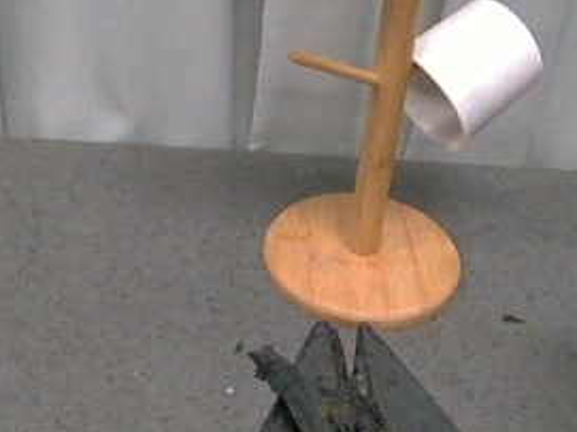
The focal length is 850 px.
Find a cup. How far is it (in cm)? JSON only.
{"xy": [477, 58], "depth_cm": 48.5}
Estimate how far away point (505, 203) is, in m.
0.647
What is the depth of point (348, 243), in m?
0.571
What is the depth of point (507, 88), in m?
0.497
